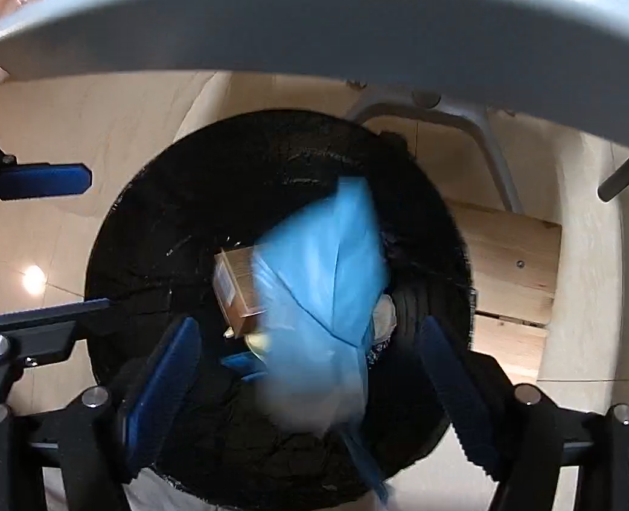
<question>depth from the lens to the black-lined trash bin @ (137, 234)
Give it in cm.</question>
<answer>About 23.2 cm.</answer>
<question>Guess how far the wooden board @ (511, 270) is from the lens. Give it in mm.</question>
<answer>About 382 mm.</answer>
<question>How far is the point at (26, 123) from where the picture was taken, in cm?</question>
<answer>About 111.0 cm.</answer>
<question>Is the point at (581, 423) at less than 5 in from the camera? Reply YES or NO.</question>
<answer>YES.</answer>
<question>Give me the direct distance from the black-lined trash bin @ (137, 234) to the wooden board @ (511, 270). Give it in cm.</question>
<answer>About 37.8 cm.</answer>
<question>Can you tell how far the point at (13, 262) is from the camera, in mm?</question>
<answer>About 1063 mm.</answer>
